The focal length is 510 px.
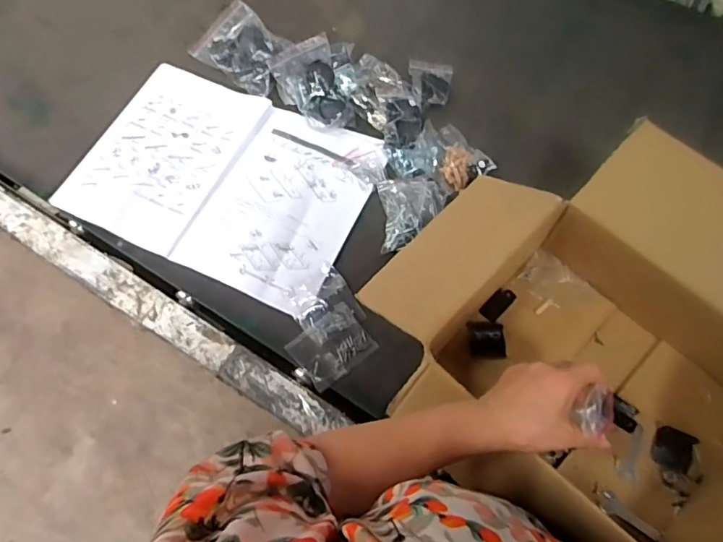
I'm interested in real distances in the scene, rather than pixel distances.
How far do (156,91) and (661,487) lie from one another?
2.898 feet

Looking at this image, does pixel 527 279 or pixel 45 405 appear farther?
pixel 45 405

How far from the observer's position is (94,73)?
830mm

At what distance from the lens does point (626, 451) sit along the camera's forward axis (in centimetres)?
59.1

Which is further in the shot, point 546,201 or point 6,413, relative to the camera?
point 6,413

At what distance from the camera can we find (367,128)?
0.78m

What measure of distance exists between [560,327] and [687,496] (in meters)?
0.23

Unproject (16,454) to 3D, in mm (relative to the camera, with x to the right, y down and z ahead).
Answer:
(-978, 520, 1459)

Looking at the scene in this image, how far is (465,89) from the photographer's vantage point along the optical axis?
808 mm

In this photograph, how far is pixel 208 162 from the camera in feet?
2.49

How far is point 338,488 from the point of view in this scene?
0.38 metres

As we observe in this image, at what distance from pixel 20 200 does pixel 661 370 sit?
0.91 m

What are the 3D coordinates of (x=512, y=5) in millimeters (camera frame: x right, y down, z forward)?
(248, -437, 845)

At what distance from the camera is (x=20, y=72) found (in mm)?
818

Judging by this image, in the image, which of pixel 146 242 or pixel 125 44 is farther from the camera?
pixel 125 44

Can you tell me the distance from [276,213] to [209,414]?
955mm

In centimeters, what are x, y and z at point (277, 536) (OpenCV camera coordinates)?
(-4.1, 12.9, 25.0)

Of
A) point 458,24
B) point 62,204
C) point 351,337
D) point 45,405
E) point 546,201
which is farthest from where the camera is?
point 45,405

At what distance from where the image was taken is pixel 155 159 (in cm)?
76.5

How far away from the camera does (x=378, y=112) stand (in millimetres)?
781

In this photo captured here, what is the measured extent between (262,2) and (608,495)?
89.8 centimetres

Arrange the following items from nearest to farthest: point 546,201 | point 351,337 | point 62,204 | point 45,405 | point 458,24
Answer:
point 546,201 → point 351,337 → point 62,204 → point 458,24 → point 45,405

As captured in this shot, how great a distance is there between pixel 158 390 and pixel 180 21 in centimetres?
105.2
